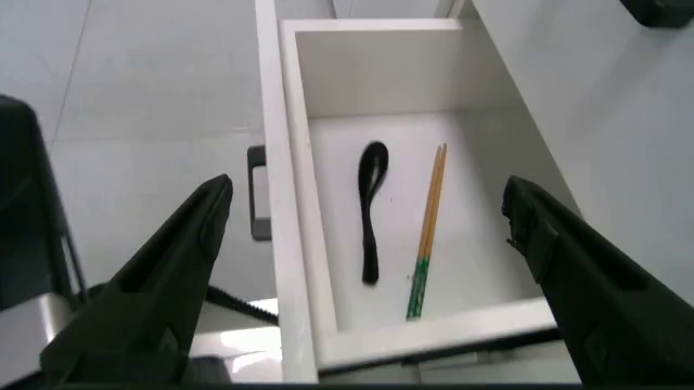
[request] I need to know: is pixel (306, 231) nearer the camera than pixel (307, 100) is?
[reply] yes
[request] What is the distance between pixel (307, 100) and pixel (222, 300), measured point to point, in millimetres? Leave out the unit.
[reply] 318
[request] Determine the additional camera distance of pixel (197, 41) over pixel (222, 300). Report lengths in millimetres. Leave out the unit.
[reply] 454
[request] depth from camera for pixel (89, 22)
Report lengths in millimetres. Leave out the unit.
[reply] 1008
